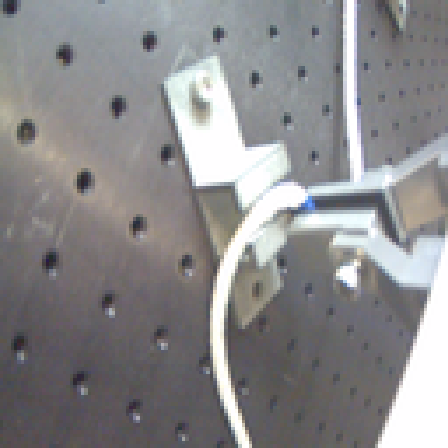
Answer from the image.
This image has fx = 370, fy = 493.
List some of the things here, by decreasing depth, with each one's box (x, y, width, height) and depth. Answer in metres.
white cable: [343, 0, 21, 182]; 0.205 m
silver bolt: [192, 70, 22, 38]; 0.141 m
silver metal bracket: [164, 56, 126, 273]; 0.132 m

